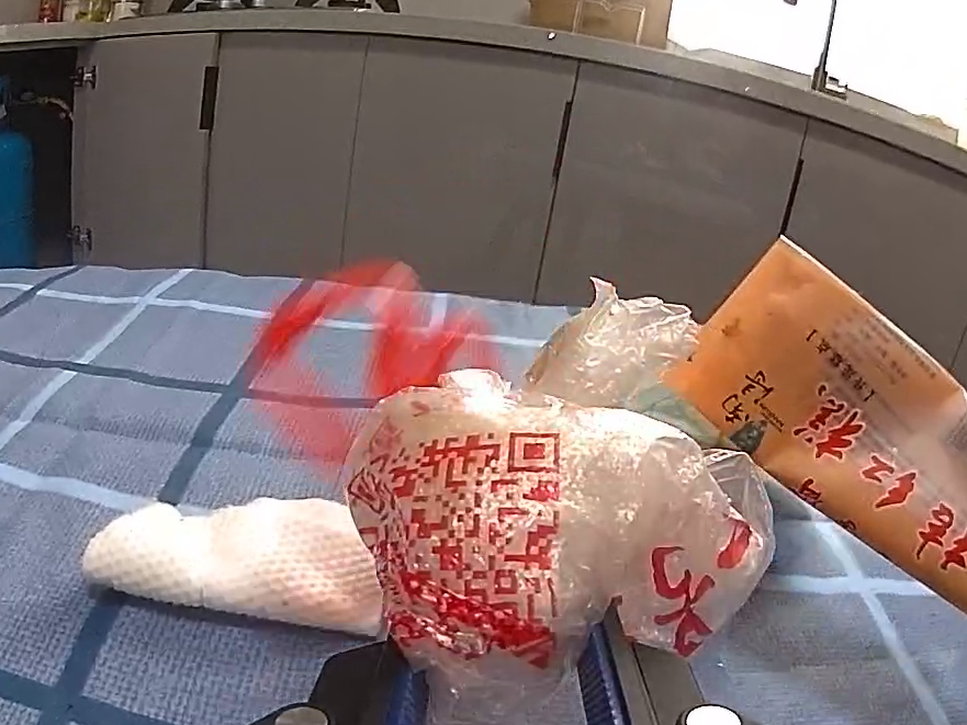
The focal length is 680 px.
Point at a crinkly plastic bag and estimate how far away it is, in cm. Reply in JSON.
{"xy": [555, 534], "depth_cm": 9.6}
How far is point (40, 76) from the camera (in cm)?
132.2
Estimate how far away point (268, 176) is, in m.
1.357
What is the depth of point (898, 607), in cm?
27.3
